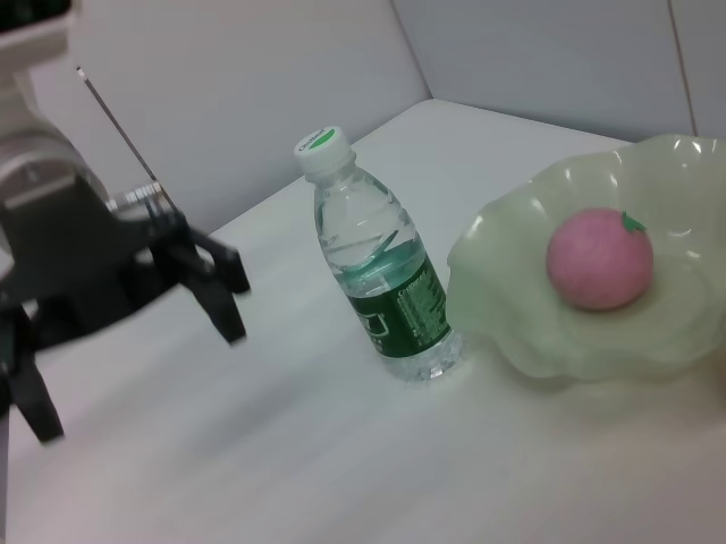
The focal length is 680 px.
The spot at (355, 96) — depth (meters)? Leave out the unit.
0.856
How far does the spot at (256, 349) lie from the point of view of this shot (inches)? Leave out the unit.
22.9
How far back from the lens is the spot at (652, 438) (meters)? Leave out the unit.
0.358
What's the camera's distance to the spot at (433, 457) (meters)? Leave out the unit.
0.408
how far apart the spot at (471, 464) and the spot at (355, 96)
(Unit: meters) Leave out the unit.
0.573
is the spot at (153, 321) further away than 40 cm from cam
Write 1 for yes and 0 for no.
1
